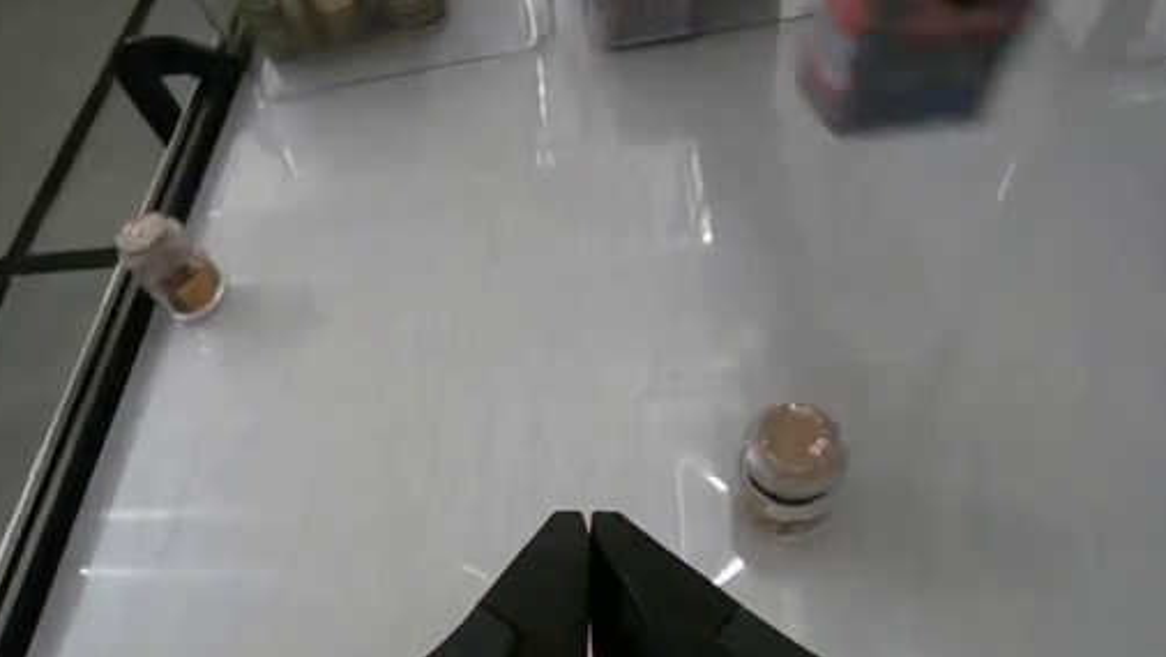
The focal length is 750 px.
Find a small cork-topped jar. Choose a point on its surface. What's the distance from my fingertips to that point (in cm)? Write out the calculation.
Where the fingertips would meet: pixel (592, 549), depth ≈ 11.0 cm
Small cork-topped jar: pixel (791, 462), depth ≈ 27.5 cm
Ahead = object depth − fingertip depth = 27.5 − 11.0 = 16.5 cm
Right of the fingertips ≈ 8.9 cm
Down from the fingertips ≈ -0.3 cm
Straight-line distance = √(ahead² + right² + down²) = √(16.5² + 8.9² + (-0.3)²) = 18.7 cm
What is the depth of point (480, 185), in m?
0.464
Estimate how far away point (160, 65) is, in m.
0.563
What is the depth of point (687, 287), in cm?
39.6
